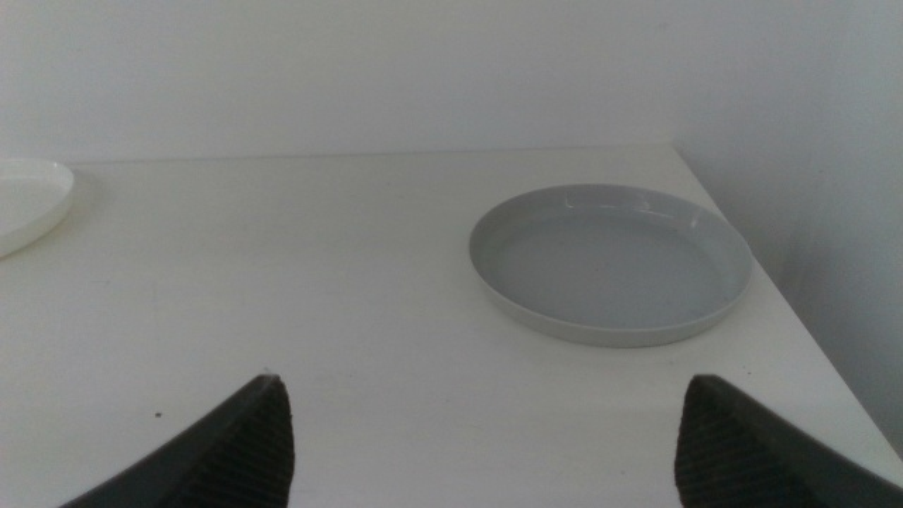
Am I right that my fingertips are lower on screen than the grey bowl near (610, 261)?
yes
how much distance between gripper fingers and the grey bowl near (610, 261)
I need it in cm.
34.2 cm
